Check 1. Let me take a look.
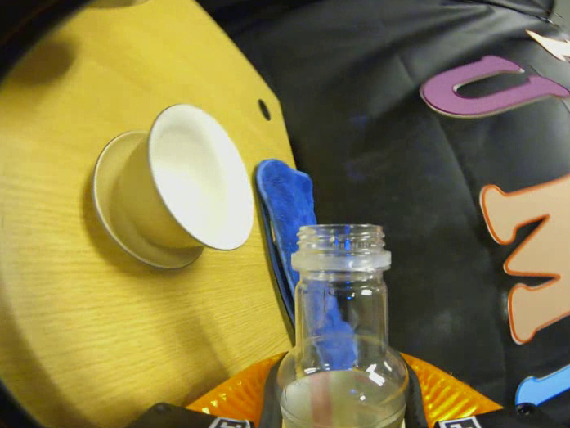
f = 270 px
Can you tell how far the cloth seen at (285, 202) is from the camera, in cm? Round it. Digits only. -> 37
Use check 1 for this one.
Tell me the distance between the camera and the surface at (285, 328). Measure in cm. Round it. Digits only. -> 28
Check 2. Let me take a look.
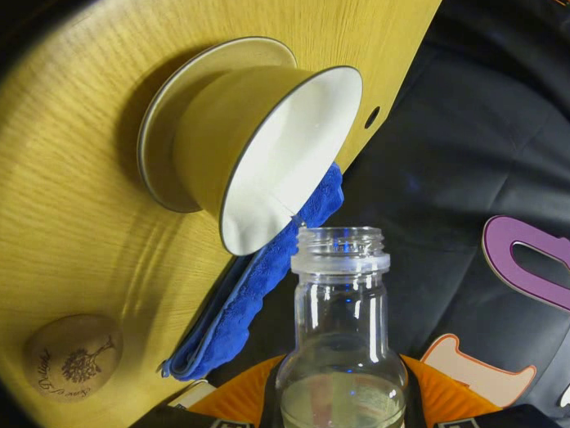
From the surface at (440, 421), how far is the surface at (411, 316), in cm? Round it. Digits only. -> 51
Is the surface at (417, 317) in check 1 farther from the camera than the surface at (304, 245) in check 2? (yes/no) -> yes
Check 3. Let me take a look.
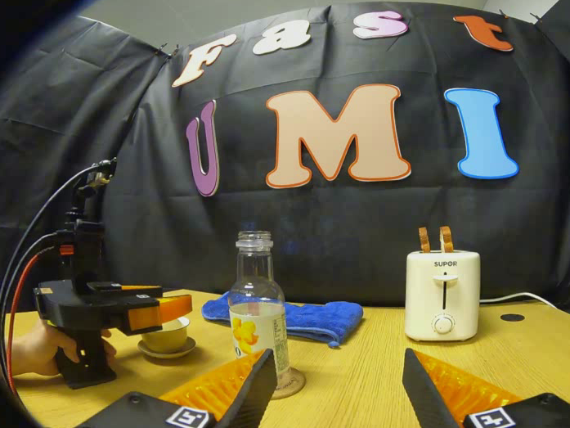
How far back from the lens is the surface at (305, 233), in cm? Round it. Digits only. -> 71
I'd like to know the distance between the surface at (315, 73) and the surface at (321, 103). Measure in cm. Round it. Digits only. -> 15
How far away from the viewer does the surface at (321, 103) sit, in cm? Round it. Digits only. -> 72
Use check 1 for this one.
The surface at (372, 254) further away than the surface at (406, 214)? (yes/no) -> no
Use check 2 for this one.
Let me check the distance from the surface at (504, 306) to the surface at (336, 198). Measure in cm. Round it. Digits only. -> 47
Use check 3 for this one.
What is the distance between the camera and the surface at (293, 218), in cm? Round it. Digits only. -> 73
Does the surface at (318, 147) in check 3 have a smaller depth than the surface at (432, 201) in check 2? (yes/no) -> no
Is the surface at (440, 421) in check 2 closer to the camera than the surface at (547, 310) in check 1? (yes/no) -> yes
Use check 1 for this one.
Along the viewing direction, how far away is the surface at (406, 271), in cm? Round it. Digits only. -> 47
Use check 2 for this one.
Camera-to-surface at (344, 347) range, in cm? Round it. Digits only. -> 9
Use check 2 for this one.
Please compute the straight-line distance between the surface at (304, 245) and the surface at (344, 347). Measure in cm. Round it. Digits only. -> 5
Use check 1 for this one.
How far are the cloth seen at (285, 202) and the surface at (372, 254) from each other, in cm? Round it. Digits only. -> 28
